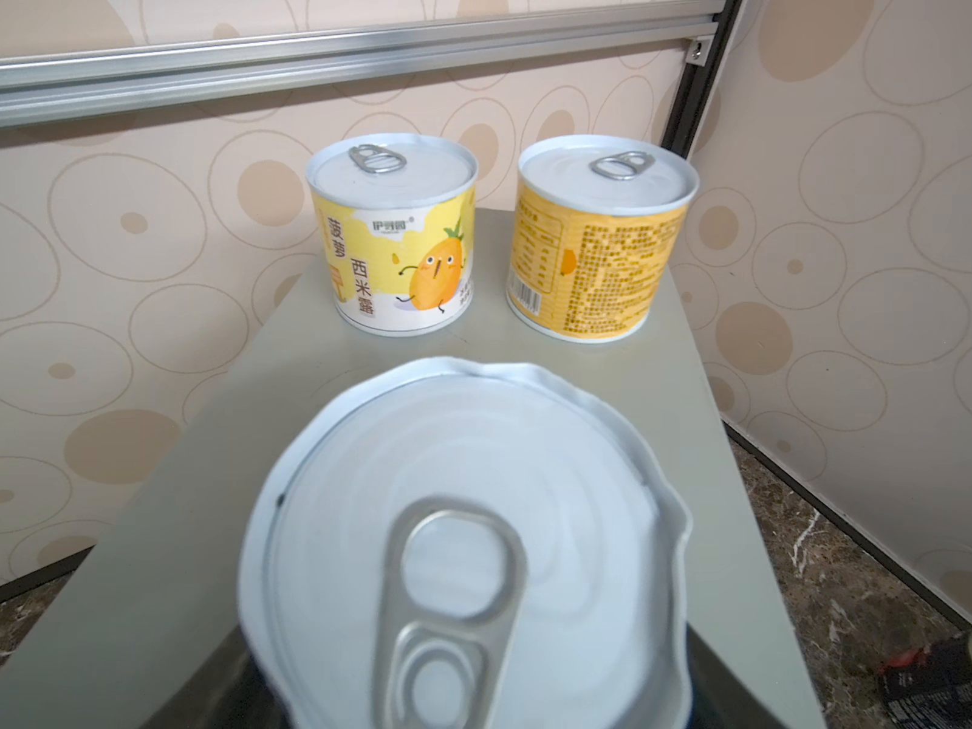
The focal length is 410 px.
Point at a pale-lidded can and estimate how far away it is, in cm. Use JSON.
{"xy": [605, 191], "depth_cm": 16.7}
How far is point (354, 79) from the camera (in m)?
0.333
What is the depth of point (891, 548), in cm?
52.6
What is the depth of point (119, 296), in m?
0.371
